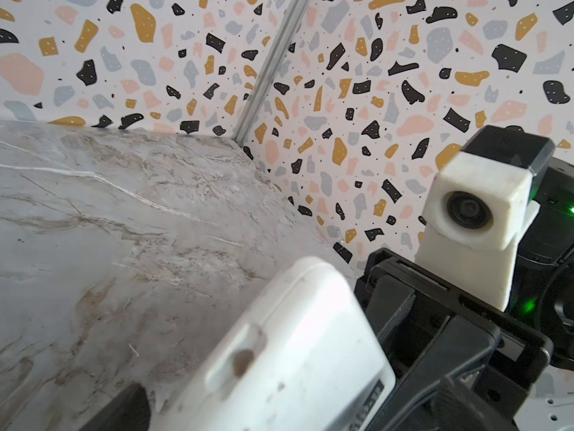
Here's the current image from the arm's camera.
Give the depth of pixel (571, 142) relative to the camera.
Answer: Roughly 54.0 cm from the viewpoint.
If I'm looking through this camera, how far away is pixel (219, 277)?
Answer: 46.7 cm or so.
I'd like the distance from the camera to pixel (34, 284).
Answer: That's 32.6 cm.
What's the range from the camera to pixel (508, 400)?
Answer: Looks like 15.1 cm.
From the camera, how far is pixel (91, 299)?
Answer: Approximately 34.7 cm.
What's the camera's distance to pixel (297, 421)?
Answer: Maybe 8.0 cm.
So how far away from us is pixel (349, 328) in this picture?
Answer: It's about 8.7 cm away.
